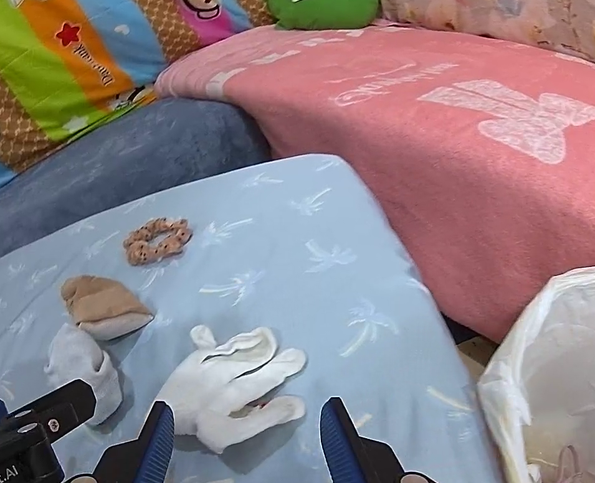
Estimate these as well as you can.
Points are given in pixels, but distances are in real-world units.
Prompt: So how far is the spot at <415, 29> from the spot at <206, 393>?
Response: 111.5 centimetres

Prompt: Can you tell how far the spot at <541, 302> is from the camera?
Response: 23.2 centimetres

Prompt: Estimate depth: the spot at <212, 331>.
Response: 28.7 centimetres

